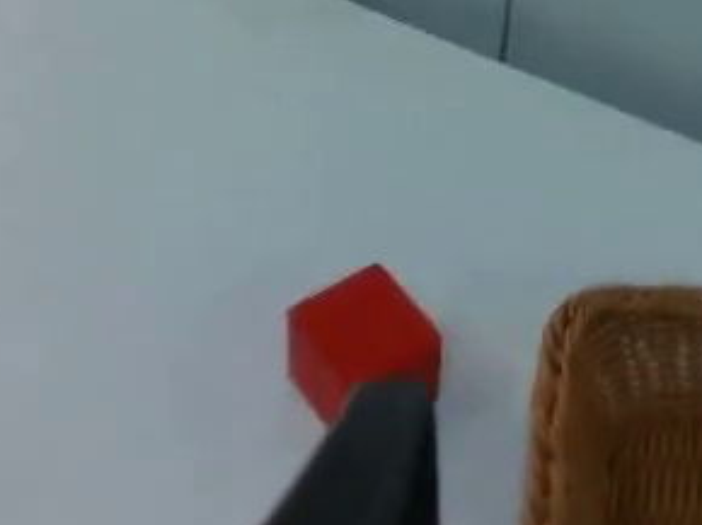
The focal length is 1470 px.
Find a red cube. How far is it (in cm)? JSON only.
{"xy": [364, 337], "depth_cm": 61.1}
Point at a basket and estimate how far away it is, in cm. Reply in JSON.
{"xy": [557, 470], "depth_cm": 55.6}
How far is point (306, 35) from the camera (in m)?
0.827
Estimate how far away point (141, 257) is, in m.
0.694
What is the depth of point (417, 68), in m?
0.813
